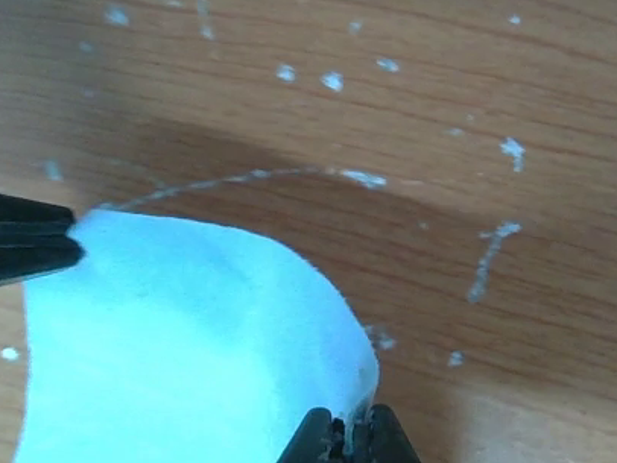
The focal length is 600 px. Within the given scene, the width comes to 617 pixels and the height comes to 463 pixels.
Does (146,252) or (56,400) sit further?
(56,400)

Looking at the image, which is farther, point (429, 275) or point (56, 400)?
point (56, 400)

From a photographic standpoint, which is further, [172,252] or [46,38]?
[46,38]

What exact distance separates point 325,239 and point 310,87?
0.04m

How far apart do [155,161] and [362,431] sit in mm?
101

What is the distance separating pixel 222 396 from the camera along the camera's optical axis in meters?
0.15

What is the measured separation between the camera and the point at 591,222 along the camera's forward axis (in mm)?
125

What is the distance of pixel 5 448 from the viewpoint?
0.593 feet

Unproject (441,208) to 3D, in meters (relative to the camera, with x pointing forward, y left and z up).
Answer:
(0.136, -0.031, 0.005)

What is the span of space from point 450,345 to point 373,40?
74 mm

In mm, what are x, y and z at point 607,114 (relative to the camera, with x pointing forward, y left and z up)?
(123, -64, 25)

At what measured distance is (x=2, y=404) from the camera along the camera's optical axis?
180 millimetres

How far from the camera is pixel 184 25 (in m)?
0.15

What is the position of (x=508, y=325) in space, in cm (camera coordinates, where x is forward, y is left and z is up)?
(13.2, -4.5, -2.1)

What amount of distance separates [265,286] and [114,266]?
0.04m

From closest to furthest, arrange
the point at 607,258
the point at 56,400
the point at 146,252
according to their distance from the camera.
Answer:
the point at 607,258
the point at 146,252
the point at 56,400

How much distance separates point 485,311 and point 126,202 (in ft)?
0.32

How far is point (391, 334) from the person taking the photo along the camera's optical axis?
0.14m

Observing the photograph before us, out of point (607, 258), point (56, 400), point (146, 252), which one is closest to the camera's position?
point (607, 258)

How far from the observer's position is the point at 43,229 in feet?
0.40

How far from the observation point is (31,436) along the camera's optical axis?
175mm

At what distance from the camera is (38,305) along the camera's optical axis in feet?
0.54

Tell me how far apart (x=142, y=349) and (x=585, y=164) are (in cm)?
11.6
